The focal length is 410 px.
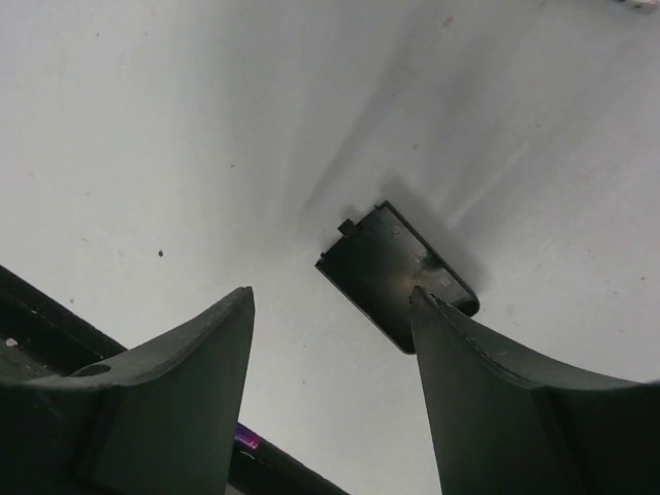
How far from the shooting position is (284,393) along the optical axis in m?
0.198

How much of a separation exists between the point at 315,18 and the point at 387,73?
30mm

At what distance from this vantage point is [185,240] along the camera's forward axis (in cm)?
17.6

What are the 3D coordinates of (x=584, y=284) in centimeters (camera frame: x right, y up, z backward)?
(9.4, -1.3, -15.1)

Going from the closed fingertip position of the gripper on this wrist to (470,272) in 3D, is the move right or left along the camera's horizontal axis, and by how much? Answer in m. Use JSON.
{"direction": "right", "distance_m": 0.055}

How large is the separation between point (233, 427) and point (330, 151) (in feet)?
0.324

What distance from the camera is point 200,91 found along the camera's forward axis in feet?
0.493

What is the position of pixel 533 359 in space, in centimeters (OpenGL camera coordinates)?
(4.1, -2.2, -8.2)

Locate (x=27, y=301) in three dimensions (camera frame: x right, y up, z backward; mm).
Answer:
(-164, -27, -212)

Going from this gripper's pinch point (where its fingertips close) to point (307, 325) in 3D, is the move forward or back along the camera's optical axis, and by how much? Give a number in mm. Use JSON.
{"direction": "forward", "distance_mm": 31}

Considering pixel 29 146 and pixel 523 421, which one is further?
pixel 29 146

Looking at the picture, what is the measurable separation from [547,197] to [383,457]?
0.478ft

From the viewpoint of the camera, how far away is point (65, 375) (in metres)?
0.219

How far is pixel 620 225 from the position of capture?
0.141 metres

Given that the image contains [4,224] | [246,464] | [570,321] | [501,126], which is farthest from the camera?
[246,464]

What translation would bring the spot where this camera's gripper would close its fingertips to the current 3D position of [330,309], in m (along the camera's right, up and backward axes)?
(-0.001, -0.009, -0.026)

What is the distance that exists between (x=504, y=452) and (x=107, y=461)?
0.208 ft

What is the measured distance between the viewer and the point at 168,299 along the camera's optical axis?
0.189 metres

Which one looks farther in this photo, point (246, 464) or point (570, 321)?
point (246, 464)

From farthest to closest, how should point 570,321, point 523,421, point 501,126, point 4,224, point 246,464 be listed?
point 246,464
point 4,224
point 570,321
point 501,126
point 523,421

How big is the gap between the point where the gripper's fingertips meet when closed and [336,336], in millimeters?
37

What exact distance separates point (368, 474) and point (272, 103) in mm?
185

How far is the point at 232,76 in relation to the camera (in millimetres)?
146

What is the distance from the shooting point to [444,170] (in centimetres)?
14.5

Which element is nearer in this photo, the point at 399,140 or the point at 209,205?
the point at 399,140

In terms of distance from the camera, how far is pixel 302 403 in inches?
7.80

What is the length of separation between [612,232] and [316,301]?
11.6 cm
